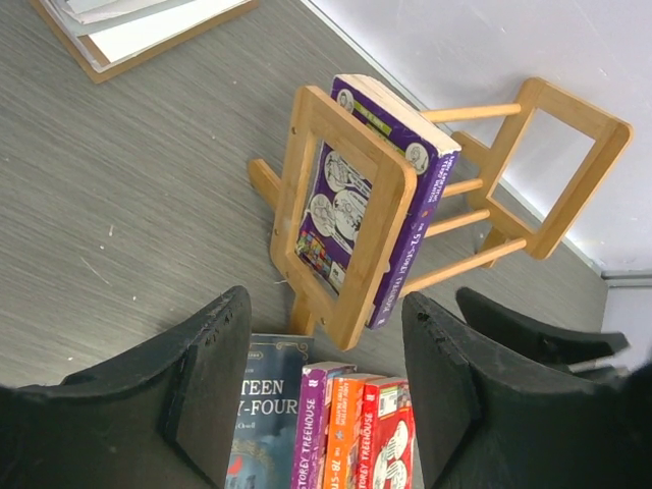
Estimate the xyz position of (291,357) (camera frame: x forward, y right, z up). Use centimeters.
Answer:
(45.0, -3.5, -11.5)

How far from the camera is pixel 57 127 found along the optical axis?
0.402 metres

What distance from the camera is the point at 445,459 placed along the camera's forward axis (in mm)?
92

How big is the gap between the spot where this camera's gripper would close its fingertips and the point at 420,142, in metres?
0.198

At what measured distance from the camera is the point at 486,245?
26.35 inches

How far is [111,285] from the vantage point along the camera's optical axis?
0.412 meters

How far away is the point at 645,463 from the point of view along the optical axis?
38 millimetres

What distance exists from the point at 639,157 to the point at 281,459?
2.026 ft

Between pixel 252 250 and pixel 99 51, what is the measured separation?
0.774 ft

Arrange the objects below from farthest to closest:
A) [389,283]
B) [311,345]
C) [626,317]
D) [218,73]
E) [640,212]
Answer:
[626,317] → [640,212] → [218,73] → [311,345] → [389,283]

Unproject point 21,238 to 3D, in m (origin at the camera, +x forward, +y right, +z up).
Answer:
(0.380, -0.262, 0.005)

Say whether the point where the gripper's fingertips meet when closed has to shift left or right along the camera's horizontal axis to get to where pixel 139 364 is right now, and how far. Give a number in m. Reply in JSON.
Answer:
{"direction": "left", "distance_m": 0.035}

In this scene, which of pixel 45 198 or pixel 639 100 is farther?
pixel 639 100

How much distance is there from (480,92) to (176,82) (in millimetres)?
407

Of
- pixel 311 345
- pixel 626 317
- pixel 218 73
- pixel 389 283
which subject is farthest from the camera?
pixel 626 317

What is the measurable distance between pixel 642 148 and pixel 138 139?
2.105 feet

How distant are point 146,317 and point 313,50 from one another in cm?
38.0

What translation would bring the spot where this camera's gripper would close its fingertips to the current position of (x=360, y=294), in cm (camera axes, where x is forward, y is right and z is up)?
(22.3, 2.9, -2.4)

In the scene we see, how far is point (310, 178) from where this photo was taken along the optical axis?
0.436 metres

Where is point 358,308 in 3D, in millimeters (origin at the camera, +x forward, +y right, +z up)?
(381, 28, -55)

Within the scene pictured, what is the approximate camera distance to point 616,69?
507 millimetres

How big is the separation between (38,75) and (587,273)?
0.933 metres

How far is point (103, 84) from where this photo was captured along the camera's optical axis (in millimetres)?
427

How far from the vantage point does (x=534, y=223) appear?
2.541 ft

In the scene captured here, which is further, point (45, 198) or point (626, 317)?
point (626, 317)

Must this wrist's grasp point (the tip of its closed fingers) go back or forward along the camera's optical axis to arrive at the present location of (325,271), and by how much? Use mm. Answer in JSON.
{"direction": "forward", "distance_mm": 307}

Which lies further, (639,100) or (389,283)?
(639,100)
